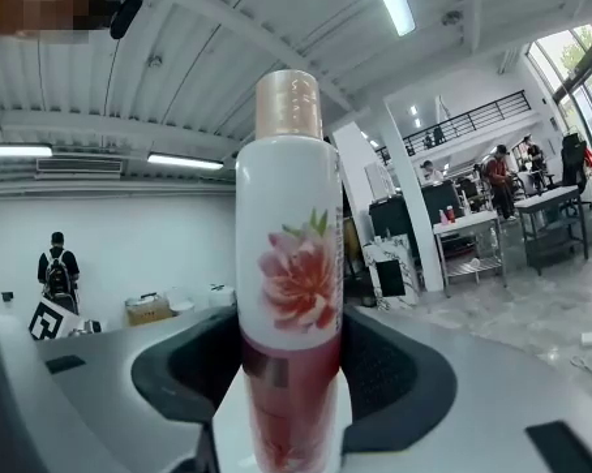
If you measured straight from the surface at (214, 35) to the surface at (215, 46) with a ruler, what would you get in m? 0.11 meters
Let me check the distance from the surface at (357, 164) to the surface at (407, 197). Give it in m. 1.56 meters
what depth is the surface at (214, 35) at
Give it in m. 1.10 meters
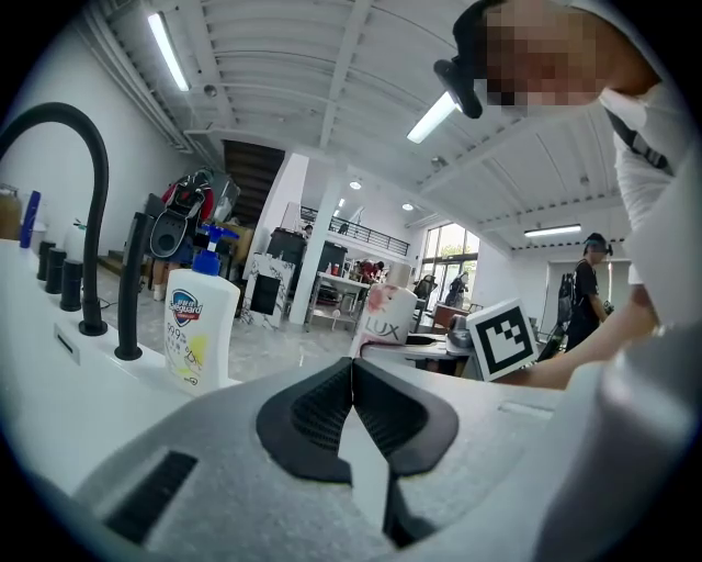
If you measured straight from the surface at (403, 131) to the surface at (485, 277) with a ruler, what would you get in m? 4.68 meters
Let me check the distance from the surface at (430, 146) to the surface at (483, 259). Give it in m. 4.16 meters
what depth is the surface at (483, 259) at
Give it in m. 4.42 meters
